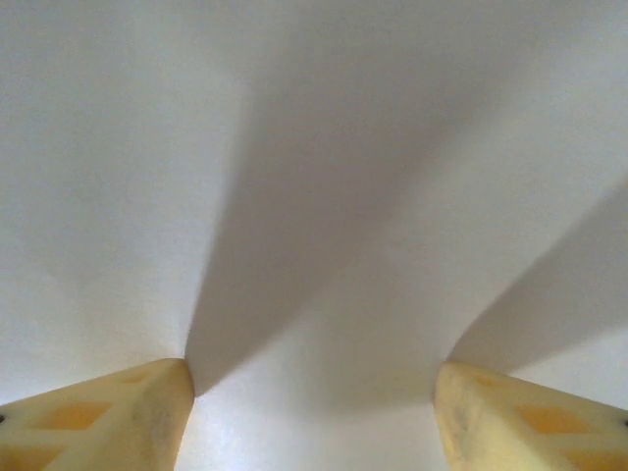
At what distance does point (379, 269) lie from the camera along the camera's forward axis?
0.085 m

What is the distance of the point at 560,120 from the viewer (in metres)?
0.076

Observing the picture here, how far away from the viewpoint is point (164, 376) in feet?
0.266

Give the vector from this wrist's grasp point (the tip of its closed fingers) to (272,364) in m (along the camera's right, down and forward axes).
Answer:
(-0.009, -0.004, -0.002)

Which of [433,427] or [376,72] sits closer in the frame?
[376,72]

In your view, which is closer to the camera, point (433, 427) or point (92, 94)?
point (92, 94)

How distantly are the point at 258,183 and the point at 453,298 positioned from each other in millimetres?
50

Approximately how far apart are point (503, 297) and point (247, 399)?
0.214ft

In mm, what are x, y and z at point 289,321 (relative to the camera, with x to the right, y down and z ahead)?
(-4, 19, 89)

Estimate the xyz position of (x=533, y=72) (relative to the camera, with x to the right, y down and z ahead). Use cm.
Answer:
(4.4, -3.2, 7.4)

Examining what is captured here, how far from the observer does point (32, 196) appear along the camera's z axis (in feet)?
0.264

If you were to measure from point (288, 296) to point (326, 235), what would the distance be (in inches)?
0.64

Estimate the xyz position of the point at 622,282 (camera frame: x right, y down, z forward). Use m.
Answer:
(0.071, 0.010, 0.086)

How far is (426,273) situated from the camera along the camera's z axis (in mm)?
85

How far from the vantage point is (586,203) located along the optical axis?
8.1 centimetres

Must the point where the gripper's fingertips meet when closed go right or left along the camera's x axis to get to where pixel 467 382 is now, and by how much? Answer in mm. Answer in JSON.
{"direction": "right", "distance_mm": 32}

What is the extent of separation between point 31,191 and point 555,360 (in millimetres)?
124

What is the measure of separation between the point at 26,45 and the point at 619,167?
0.120m

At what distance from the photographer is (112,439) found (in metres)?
0.061

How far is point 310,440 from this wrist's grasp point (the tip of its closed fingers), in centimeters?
1.7

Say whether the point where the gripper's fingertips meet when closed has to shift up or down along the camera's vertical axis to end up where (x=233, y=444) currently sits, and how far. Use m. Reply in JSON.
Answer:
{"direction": "down", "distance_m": 0.018}

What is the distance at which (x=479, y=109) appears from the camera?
0.076 m

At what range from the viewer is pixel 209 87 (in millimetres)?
75

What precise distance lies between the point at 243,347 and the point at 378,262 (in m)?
0.037

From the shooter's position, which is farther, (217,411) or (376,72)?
(217,411)
